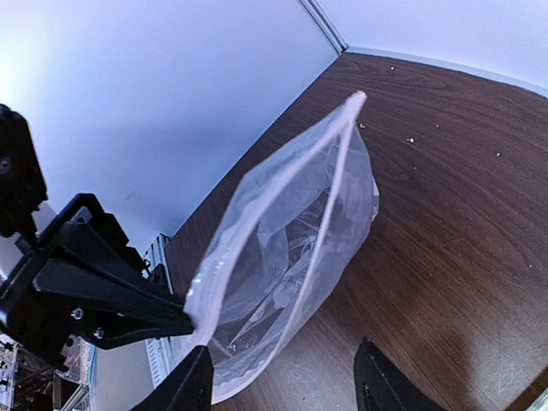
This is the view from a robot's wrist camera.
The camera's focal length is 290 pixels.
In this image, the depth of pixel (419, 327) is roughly 27.2 centimeters.
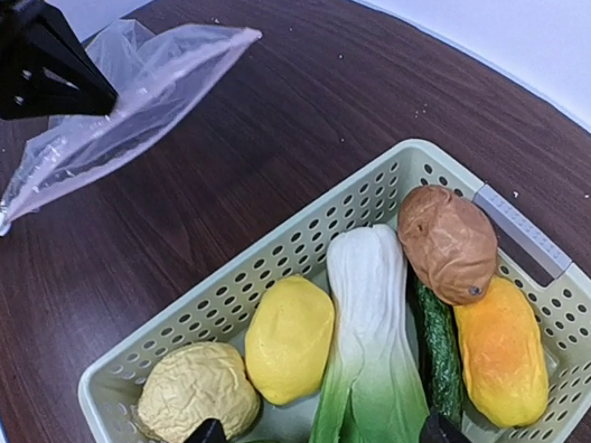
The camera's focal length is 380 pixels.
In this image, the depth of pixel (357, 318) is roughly 22.8 centimeters.
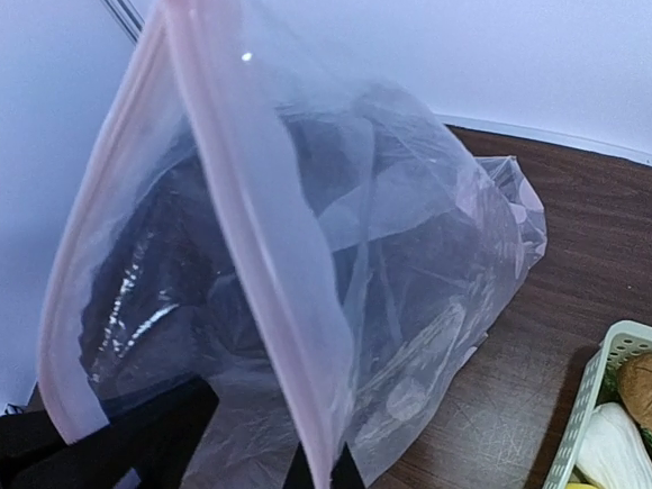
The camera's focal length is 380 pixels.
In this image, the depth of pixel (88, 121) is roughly 56.9 centimeters.
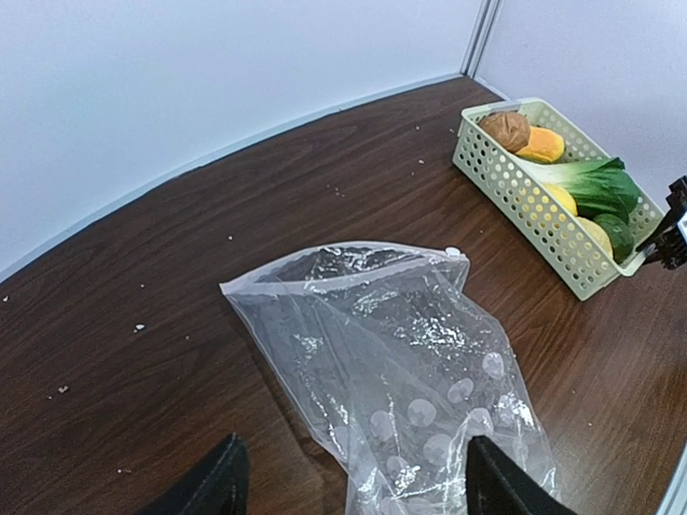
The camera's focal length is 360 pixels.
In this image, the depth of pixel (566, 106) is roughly 58.8 centimeters.
